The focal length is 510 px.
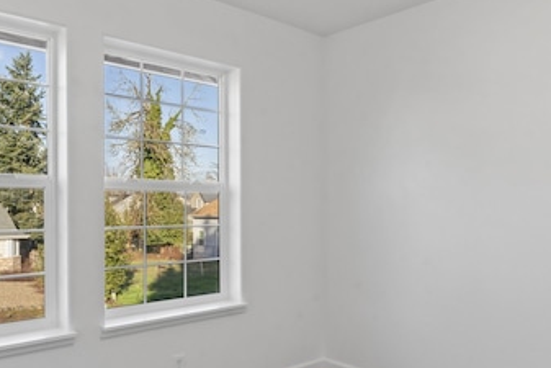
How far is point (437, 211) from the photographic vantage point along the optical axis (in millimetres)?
3406

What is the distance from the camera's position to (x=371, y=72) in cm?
385

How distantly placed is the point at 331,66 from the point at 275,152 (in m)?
0.89

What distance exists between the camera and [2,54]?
275cm

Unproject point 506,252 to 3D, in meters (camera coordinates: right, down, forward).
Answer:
(1.39, 0.42, 3.05)

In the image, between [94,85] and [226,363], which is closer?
[94,85]

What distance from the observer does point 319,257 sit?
4132 mm

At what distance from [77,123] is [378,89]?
6.89 feet

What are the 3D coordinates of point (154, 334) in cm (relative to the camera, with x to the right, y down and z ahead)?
(-74, 92, 311)

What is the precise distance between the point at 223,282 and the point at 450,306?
1.56m

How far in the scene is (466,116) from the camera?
129 inches

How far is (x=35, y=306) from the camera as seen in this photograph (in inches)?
110

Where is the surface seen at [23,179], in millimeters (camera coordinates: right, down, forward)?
(-1337, -22, 2746)

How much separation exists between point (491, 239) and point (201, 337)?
6.37ft

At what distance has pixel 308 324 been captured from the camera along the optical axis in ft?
13.2

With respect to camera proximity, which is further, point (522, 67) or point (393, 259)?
point (393, 259)

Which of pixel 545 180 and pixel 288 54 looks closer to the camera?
pixel 545 180

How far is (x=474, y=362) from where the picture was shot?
316 cm

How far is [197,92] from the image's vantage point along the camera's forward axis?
3586 mm

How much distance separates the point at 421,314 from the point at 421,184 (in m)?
0.90

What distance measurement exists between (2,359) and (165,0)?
2.23 meters
